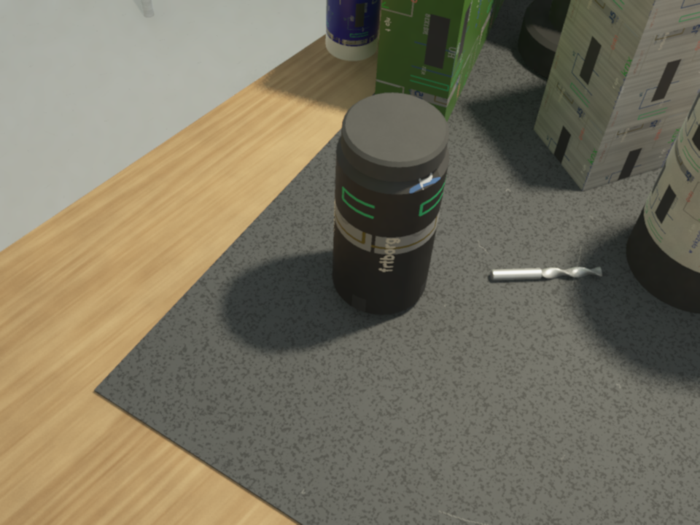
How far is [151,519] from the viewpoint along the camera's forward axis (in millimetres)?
443

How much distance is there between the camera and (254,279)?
0.544 meters

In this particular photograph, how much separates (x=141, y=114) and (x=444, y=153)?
5.043 feet

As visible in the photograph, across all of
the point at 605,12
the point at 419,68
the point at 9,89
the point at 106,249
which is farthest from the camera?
the point at 9,89

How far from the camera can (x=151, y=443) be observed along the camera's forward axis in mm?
470

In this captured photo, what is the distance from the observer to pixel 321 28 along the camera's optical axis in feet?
6.801

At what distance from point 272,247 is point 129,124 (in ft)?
4.520

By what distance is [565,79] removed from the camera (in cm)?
58.4

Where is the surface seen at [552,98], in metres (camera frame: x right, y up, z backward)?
(0.152, 0.124, -0.607)

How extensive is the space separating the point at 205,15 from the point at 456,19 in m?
1.665

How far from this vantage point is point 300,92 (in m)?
0.666

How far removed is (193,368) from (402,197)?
0.173 meters

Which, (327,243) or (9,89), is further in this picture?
(9,89)

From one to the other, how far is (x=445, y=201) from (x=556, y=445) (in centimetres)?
20.0

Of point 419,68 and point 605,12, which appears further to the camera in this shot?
point 419,68

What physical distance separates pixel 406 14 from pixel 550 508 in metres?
0.342

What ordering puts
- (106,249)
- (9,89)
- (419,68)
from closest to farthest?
(106,249), (419,68), (9,89)

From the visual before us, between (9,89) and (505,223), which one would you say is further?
(9,89)

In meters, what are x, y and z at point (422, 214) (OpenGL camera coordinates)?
(0.041, 0.027, -0.453)

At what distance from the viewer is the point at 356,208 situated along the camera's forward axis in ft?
1.479

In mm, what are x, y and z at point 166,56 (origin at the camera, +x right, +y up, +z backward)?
(-451, 506, -1982)

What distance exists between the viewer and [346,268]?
0.500 m

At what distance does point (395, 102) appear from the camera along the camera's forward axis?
0.448 meters
